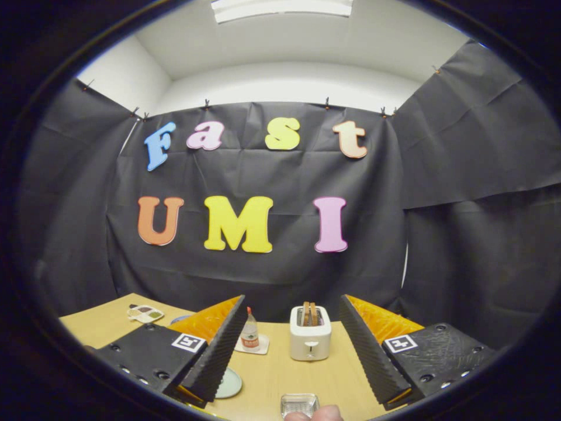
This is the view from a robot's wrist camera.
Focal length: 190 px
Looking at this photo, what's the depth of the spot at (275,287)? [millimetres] Approximately 844 millimetres.
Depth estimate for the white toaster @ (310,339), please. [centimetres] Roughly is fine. That's 39 centimetres.
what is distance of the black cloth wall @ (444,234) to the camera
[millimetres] Its depth is about 516 millimetres.
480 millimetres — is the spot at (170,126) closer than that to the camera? No.
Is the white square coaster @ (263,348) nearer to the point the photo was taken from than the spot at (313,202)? Yes.
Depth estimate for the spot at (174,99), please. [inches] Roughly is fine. Roughly 46 inches.
